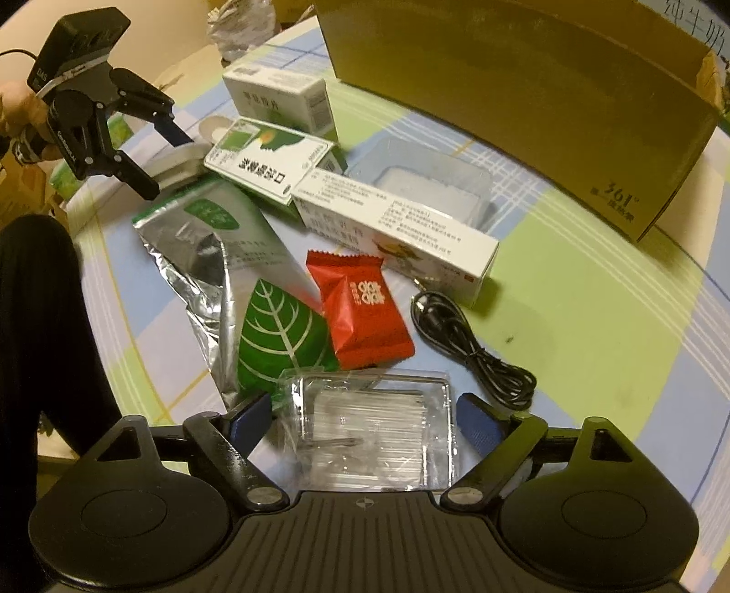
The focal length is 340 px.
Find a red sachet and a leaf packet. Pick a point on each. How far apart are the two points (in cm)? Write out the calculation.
Red sachet: at (361, 310), depth: about 17.7 cm
Leaf packet: at (278, 338), depth: about 16.4 cm
Gap across the image: about 4.2 cm
Depth gap = 17.7 - 16.4 = 1.3 cm
Straight-line distance = sqrt(gap across the image^2 + depth gap^2) = sqrt(4.2^2 + 1.3^2) = 4.4 cm
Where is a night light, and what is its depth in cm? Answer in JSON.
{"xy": [180, 160], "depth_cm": 23.3}
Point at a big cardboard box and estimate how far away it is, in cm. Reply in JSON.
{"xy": [525, 91], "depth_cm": 17.0}
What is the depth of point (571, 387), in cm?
16.7
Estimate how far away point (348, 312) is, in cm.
17.6
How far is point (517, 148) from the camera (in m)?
0.219
